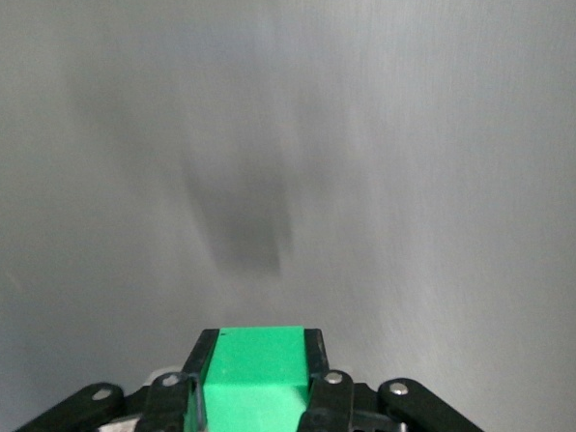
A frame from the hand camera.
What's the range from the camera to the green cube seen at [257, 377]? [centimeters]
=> 12.4
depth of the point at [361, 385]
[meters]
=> 0.121
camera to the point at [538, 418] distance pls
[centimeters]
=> 21.5
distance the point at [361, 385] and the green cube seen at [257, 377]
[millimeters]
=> 35
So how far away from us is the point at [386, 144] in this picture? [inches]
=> 7.5
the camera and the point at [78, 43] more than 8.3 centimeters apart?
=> Yep
